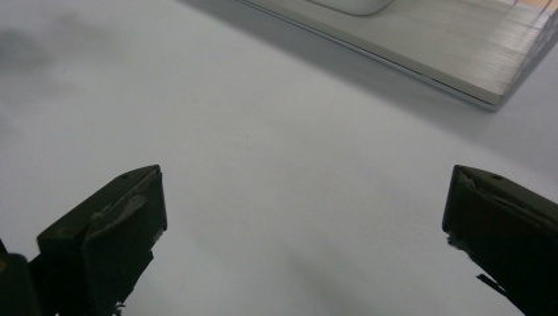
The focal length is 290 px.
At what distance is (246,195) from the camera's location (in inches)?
7.43

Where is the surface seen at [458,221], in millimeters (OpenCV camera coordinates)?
(52, 19, 82)

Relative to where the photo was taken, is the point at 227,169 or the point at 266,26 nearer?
the point at 227,169

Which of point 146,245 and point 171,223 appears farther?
point 171,223

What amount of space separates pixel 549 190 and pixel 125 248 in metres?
0.24

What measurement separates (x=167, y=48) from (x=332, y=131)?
191mm

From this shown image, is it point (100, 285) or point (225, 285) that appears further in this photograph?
point (225, 285)

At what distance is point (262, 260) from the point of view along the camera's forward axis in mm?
164

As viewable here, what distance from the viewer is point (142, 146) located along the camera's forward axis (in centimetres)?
21.4

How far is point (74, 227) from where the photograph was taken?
0.189 feet

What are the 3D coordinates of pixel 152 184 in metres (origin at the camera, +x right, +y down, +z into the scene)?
(-0.036, 0.008, 0.080)

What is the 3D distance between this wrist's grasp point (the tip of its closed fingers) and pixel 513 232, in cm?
6.6

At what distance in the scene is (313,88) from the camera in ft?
0.81

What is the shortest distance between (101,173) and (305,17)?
0.766 feet

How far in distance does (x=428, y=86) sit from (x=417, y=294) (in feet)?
0.56

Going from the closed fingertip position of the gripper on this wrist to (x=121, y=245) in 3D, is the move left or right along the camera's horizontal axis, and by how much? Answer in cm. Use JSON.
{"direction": "left", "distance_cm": 4.5}

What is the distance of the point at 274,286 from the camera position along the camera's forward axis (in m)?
0.16

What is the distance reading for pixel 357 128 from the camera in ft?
0.72

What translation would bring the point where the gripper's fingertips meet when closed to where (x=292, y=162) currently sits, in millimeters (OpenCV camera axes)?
(1, -3, 91)

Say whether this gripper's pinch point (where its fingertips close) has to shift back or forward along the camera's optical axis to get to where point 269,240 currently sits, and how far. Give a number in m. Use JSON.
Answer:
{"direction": "forward", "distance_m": 0.058}

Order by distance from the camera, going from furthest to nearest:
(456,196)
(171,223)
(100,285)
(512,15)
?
1. (512,15)
2. (171,223)
3. (456,196)
4. (100,285)

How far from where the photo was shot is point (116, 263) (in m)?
0.07

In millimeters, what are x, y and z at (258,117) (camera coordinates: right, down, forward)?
(-16, -32, 229)

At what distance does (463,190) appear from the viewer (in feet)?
0.26

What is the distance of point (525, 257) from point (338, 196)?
4.83 inches

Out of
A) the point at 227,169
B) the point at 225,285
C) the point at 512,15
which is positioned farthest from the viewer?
the point at 512,15

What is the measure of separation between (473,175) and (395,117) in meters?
0.15
